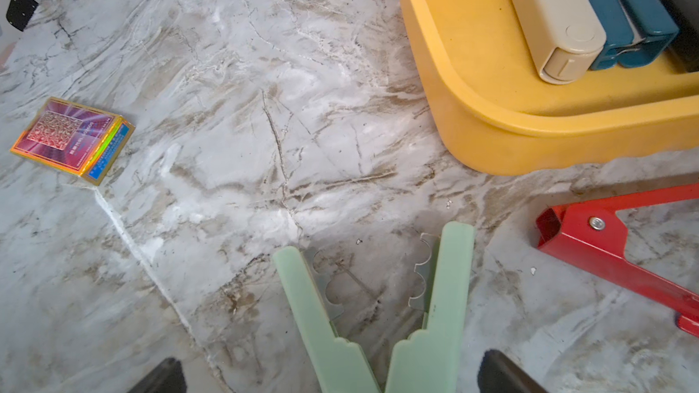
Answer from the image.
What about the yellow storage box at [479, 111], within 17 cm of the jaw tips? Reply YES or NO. YES
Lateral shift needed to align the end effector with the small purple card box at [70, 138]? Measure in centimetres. left by 21.6
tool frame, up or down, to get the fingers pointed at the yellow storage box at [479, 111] up
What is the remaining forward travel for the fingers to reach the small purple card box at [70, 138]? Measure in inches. 7.3
